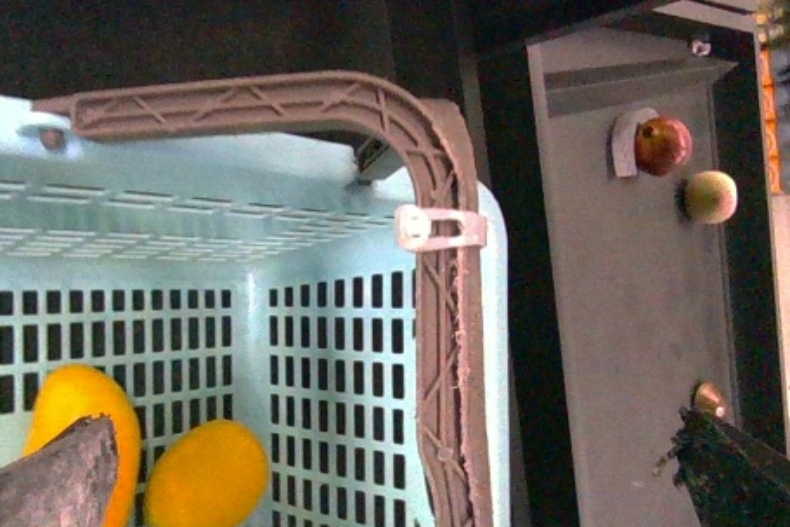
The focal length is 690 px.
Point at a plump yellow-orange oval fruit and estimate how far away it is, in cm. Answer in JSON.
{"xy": [207, 484], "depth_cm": 45.3}
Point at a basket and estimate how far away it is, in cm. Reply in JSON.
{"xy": [333, 331], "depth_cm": 44.4}
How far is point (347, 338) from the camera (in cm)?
43.7
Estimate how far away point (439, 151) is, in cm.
18.3
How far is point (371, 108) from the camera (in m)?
0.182
